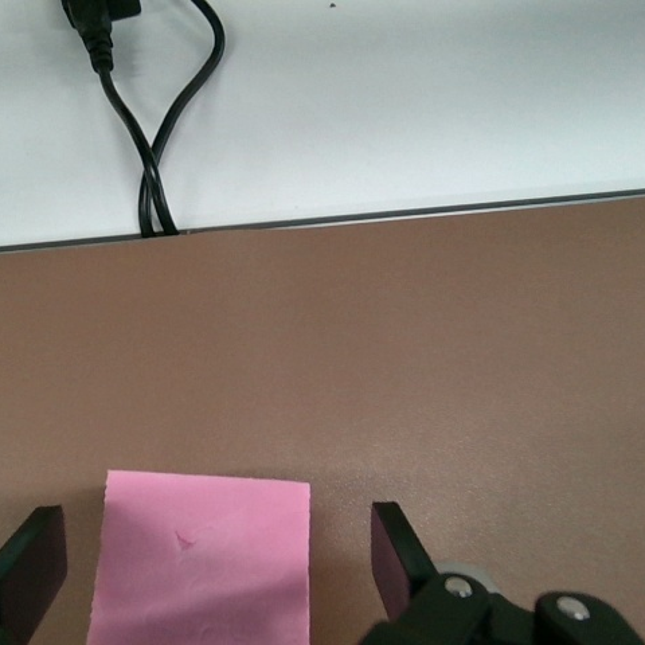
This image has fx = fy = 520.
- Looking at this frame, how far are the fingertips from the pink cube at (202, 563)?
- 1.6cm
